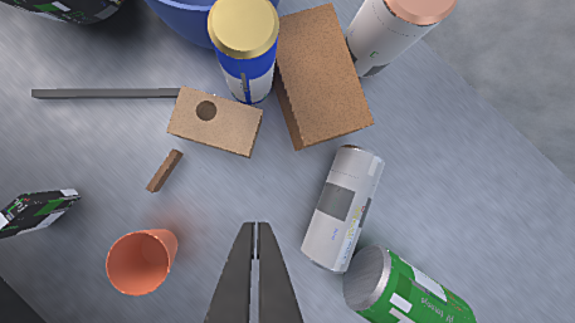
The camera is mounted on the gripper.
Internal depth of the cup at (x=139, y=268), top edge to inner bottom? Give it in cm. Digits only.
5

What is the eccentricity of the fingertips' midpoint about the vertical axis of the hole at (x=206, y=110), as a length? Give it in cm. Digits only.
11

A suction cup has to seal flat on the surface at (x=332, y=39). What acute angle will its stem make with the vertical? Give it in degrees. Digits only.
0

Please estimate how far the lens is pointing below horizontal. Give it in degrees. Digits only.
83

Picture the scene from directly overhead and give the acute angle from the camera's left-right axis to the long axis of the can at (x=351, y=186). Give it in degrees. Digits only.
68

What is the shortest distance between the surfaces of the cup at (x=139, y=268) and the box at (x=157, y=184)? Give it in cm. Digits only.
4

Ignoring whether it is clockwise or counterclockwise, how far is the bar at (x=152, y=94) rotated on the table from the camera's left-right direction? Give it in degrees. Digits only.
1

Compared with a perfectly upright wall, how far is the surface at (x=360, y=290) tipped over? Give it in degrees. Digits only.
0

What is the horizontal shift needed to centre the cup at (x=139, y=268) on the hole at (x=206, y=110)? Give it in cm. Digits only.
16

